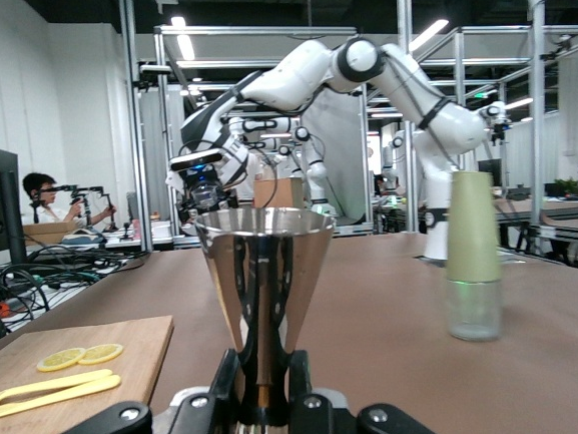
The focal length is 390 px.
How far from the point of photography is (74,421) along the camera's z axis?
364 millimetres

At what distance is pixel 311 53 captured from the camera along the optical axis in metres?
0.909

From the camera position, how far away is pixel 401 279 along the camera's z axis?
0.917 m

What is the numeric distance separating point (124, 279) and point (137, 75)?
2.988 ft

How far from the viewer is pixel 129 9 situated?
1.548 m

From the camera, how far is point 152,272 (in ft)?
4.057

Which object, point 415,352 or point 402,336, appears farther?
point 402,336

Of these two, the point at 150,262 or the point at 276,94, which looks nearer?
the point at 276,94

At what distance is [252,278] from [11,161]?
1.461 meters

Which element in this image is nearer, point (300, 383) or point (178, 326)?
point (300, 383)

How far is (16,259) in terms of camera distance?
3.657 feet

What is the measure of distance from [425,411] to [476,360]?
0.458 ft

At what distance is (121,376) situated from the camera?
44.9 centimetres

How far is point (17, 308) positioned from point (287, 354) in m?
0.930

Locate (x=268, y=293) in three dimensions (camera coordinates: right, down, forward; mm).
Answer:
(-6, 23, 115)

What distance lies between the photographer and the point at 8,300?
852 mm

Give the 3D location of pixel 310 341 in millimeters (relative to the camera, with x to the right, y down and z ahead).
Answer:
(31, 184, 569)
